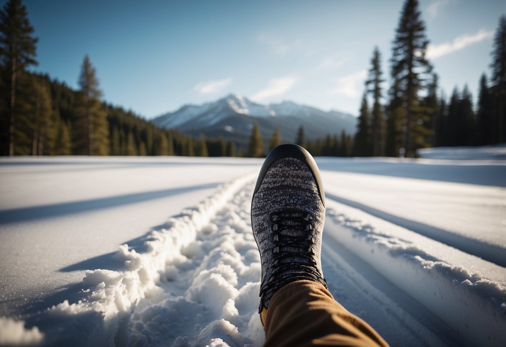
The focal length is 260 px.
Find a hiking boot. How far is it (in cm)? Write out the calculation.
Location: (289, 220)
Edges: (266, 308), (290, 144)
Span in the image = sqrt((290 - 266)^2 + (308 - 144)^2) = 166 px
Actual span: about 23.0 cm
Distance from the camera = focal length * actual span / span in the image = 260 * 23.0 / 166 = 36.0 cm
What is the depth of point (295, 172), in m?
0.368
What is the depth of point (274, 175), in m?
0.370
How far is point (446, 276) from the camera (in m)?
0.322
